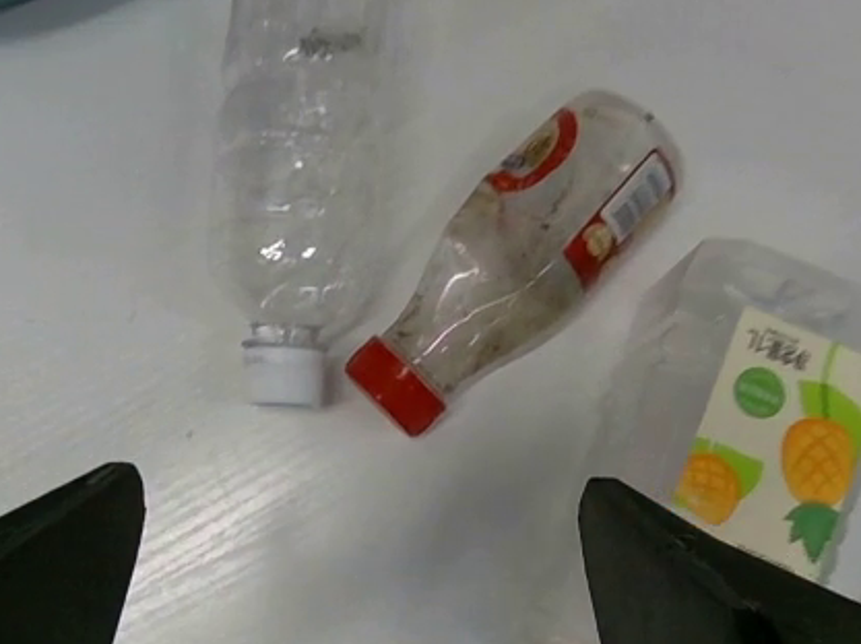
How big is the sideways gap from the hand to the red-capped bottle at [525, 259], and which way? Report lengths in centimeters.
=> 5.5 cm right
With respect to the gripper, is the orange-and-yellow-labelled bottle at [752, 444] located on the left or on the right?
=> Right
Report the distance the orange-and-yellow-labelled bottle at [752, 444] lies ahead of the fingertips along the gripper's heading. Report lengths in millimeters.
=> 70 mm
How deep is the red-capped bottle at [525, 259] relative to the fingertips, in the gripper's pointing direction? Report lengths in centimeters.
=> 14.9 cm
